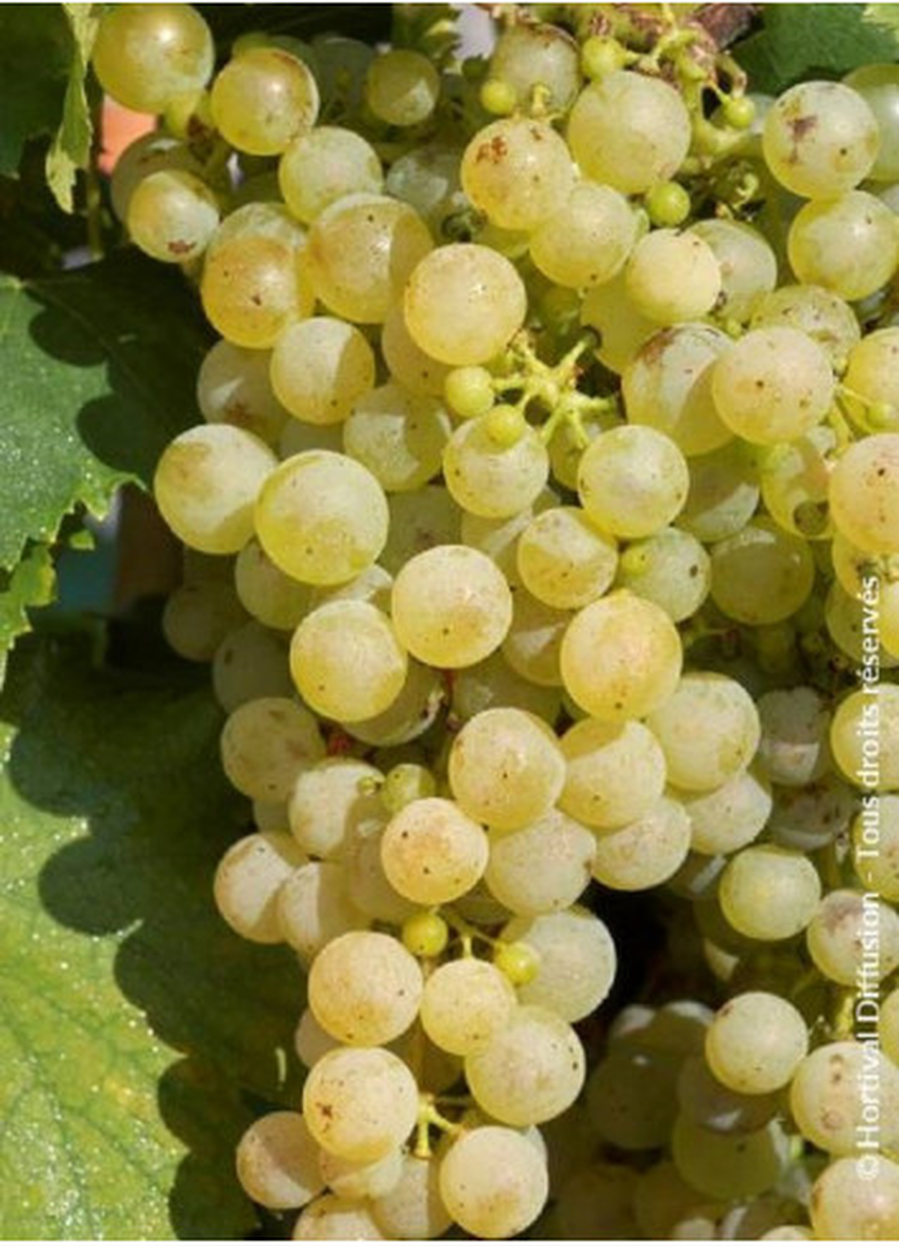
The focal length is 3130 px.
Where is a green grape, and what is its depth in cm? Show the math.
Location: (322, 518)
Edge pixels: (283, 465), (357, 574)
Size in the image = sqrt((357 - 283)**2 + (574 - 465)**2) = 132 px
True size ~ 1.5 cm
Depth = focal length * true size / size in the image = 3130 * 1.5 / 132 = 35.6 cm
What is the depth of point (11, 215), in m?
0.436
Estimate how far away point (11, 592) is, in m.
0.386
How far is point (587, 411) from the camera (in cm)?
35.6
